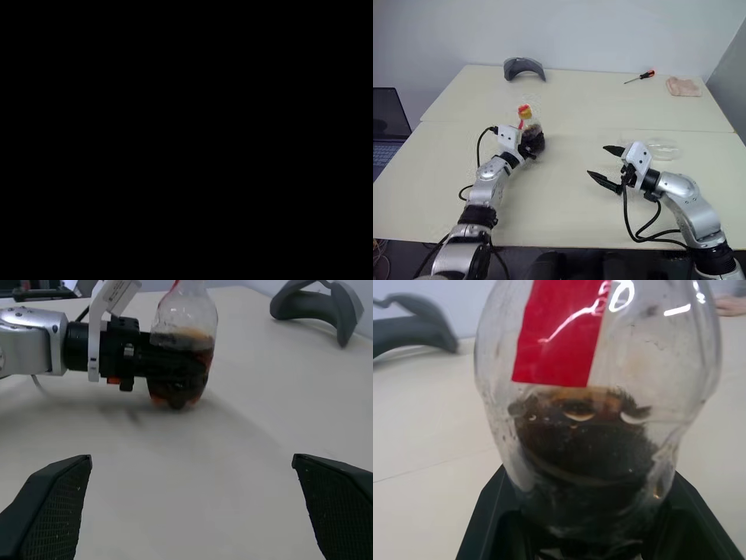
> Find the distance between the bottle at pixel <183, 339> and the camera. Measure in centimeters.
30.1 centimetres.
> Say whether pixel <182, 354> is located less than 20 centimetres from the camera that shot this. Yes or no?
No.
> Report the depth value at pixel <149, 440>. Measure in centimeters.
30.6 centimetres.
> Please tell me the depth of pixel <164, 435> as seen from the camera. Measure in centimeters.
31.6 centimetres.
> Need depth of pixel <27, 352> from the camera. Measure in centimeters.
27.0 centimetres.
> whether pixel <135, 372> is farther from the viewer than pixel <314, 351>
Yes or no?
No.
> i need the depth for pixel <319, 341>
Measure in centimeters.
59.3 centimetres.
